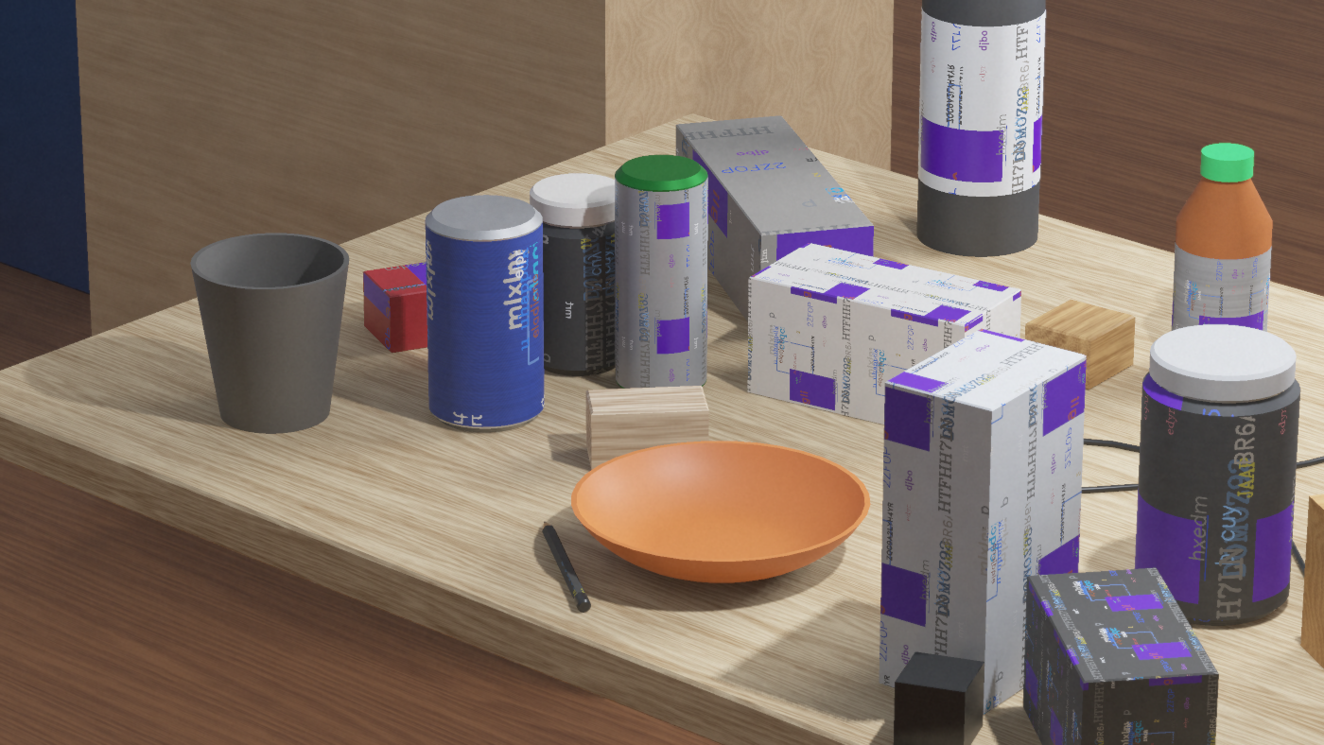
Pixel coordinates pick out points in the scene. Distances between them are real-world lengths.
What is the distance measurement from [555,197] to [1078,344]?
31.4cm

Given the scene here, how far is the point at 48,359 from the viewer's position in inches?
110.05

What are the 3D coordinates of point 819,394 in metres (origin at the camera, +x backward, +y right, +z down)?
(-2.720, 0.090, 0.013)

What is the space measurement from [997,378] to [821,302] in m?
0.374

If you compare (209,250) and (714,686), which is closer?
(714,686)

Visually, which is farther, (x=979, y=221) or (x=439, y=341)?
(x=979, y=221)

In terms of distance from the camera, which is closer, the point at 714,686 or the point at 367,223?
the point at 714,686

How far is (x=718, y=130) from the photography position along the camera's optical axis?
2.969 meters

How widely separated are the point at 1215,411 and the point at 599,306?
0.471 metres

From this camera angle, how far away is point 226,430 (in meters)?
2.696

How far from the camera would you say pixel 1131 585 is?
233.0 centimetres

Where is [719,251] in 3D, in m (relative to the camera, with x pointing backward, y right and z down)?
(-2.902, 0.035, -0.074)

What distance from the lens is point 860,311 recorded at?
8.813ft

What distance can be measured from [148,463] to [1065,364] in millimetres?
574

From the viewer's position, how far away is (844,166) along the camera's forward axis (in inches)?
122.28

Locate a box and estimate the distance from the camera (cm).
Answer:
(1114, 663), 224.9 cm

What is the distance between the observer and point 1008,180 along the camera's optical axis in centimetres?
293.7

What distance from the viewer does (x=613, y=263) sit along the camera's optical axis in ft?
9.014

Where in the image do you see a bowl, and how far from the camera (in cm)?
(720, 509), 258.2 cm
